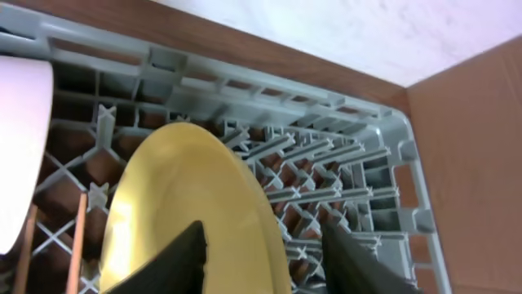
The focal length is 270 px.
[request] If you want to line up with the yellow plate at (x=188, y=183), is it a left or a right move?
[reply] Left
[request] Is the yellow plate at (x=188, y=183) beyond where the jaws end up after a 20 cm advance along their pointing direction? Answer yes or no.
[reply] No
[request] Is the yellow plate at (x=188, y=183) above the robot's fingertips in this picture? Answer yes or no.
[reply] Yes
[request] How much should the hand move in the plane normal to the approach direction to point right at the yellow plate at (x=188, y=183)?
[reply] Left by 4.5 cm and down by 2.1 cm
